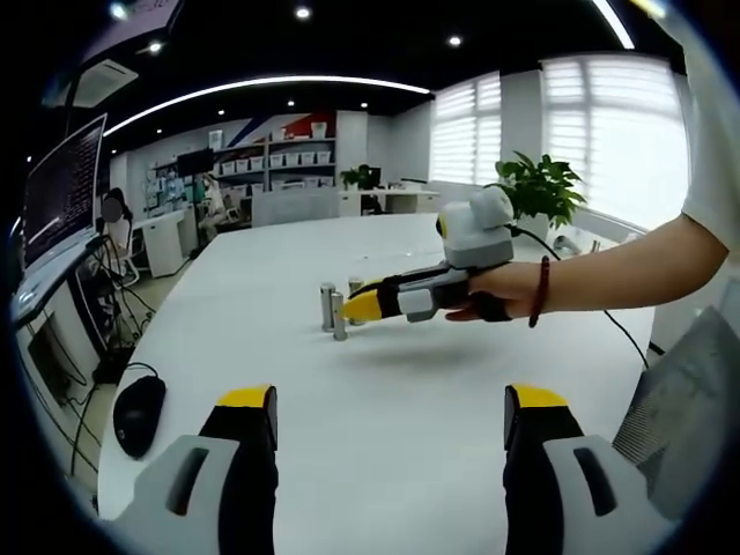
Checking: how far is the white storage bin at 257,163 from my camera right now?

That's 3.918 meters.

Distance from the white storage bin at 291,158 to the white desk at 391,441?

Looks like 5.142 meters.

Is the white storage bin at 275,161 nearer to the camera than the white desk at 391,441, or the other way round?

The white desk is closest.

